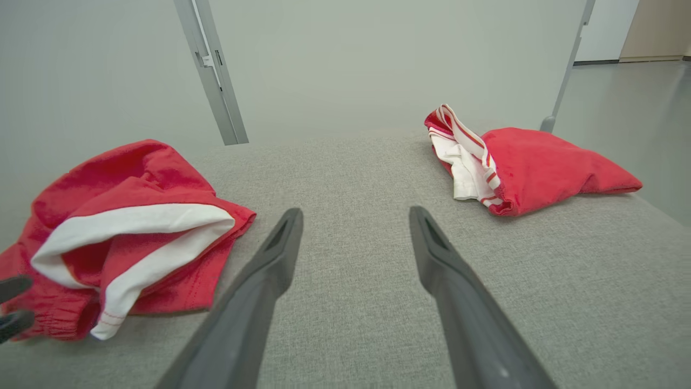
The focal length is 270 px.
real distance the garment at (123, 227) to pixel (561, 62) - 103 cm
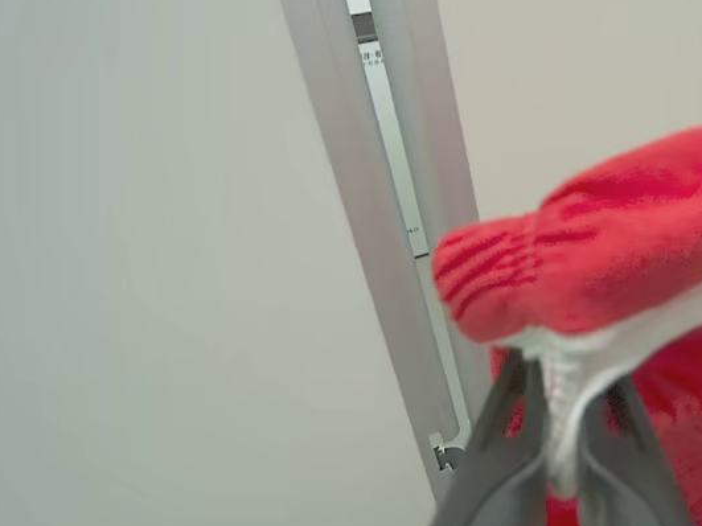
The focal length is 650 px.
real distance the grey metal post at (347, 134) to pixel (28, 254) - 18 cm
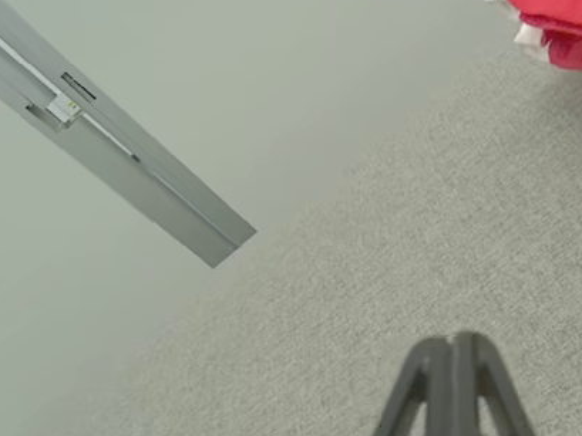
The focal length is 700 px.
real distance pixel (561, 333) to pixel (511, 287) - 3 cm
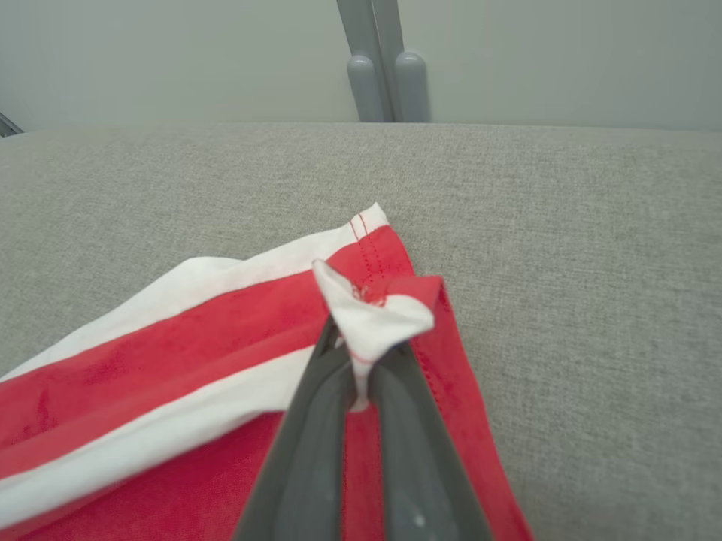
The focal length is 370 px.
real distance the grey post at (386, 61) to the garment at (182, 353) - 45 cm
